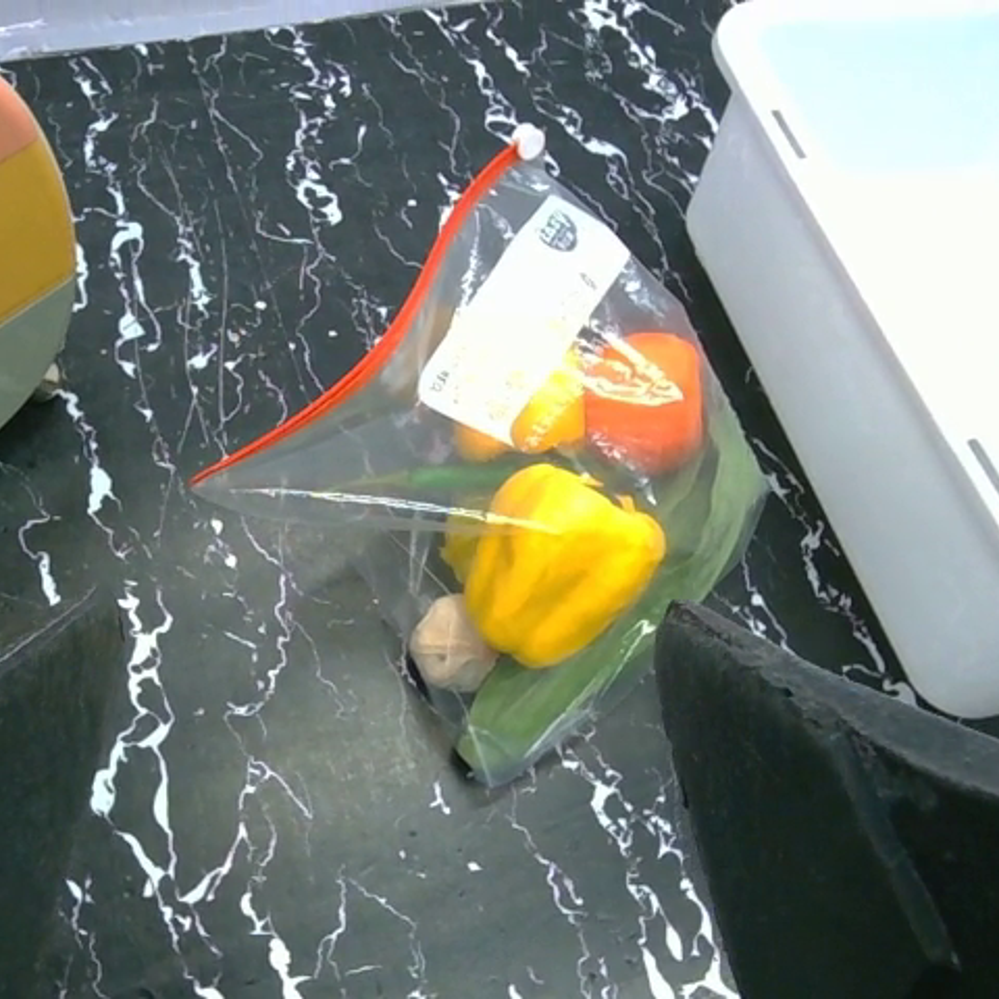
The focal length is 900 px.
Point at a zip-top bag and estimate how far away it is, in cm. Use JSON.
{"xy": [521, 317], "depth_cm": 42.9}
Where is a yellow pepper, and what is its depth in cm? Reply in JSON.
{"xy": [560, 562], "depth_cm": 38.2}
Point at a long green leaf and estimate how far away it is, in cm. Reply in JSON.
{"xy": [581, 671], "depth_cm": 41.9}
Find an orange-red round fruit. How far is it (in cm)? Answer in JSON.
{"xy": [644, 400], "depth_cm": 42.8}
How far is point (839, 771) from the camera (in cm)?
8.5
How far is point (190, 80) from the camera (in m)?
0.64
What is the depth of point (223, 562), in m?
0.48
